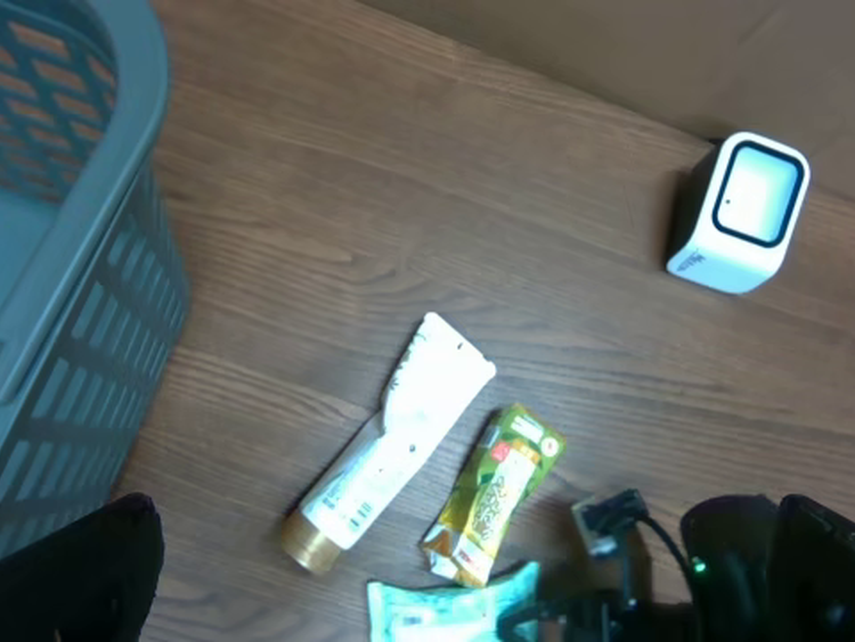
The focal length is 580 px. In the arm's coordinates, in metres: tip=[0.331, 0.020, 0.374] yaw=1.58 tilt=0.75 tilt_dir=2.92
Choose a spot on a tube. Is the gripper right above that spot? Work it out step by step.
Tube: at (442, 373)
Spot straight below the gripper: (350, 494)
Offset right in the picture ~ 0.068 m
Offset up in the picture ~ 0.093 m
Picture right, in the arm's axes = (cos(yaw), sin(yaw)) = (cos(1.58), sin(1.58)) = (-0.009, 1.000)
Picture up, in the arm's axes = (-sin(yaw), cos(yaw)) = (-1.000, -0.009)
Move = offset right * picture right + offset up * picture up = 0.068 * (-0.009, 1.000) + 0.093 * (-1.000, -0.009) = (-0.094, 0.067) m
Target = tip + move = (0.331, 0.020) + (-0.094, 0.067) = (0.237, 0.087) m
Distance to move = sqrt((-0.094)**2 + 0.067**2) = 0.115 m
Lined up (within 0.02 m)? 0.115 >= 0.02, so no
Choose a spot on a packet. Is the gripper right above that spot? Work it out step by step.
Packet: at (517, 452)
Spot straight below the gripper: (350, 494)
Offset right in the picture ~ 0.123 m
Offset up in the picture ~ 0.033 m
Picture right, in the arm's axes = (cos(yaw), sin(yaw)) = (cos(1.58), sin(1.58)) = (-0.009, 1.000)
Picture up, in the arm's axes = (-sin(yaw), cos(yaw)) = (-1.000, -0.009)
Move = offset right * picture right + offset up * picture up = 0.123 * (-0.009, 1.000) + 0.033 * (-1.000, -0.009) = (-0.034, 0.123) m
Target = tip + move = (0.331, 0.020) + (-0.034, 0.123) = (0.297, 0.143) m
Distance to move = sqrt((-0.034)**2 + 0.123**2) = 0.128 m
Lined up (within 0.02 m)? 0.128 >= 0.02, so no
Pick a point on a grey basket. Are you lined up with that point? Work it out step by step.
Grey basket: at (34, 282)
Spot straight below the gripper: (350, 494)
Offset right in the picture ~ -0.122 m
Offset up in the picture ~ 0.071 m
Picture right, in the arm's axes = (cos(yaw), sin(yaw)) = (cos(1.58), sin(1.58)) = (-0.009, 1.000)
Picture up, in the arm's axes = (-sin(yaw), cos(yaw)) = (-1.000, -0.009)
Move = offset right * picture right + offset up * picture up = -0.122 * (-0.009, 1.000) + 0.071 * (-1.000, -0.009) = (-0.070, -0.123) m
Target = tip + move = (0.331, 0.020) + (-0.070, -0.123) = (0.261, -0.103) m
Distance to move = sqrt((-0.070)**2 + (-0.123)**2) = 0.142 m
Lined up (within 0.02 m)? 0.142 >= 0.02, so no
